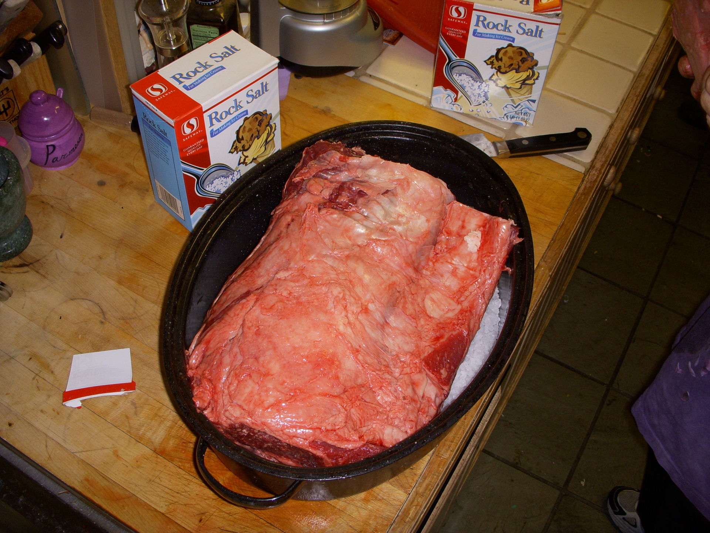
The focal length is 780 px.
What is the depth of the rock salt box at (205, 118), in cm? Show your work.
Endpoints: (149, 175), (276, 58)
Real size ~ 20.7 cm
Size in the image = sqrt((276 - 149)**2 + (175 - 58)**2) = 173 px
Distance = focal length * real size / size in the image = 780 * 20.7 / 173 = 93.3 cm
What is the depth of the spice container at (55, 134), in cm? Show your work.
Endpoints: (58, 88), (58, 170)
Real size ~ 10.3 cm
Size in the image = 170 - 88 = 82 px
Distance = focal length * real size / size in the image = 780 * 10.3 / 82 = 98.0 cm
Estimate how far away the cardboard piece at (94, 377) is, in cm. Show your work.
Endpoints: (62, 394), (134, 382)
Real size ~ 7.6 cm
Size in the image = sqrt((134 - 62)**2 + (394 - 382)**2) = 73 px
Distance = focal length * real size / size in the image = 780 * 7.6 / 73 = 81.2 cm
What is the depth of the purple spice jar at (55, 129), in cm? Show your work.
Endpoints: (58, 88), (58, 169)
Real size ~ 10.3 cm
Size in the image = 169 - 88 = 81 px
Distance = focal length * real size / size in the image = 780 * 10.3 / 81 = 99.2 cm
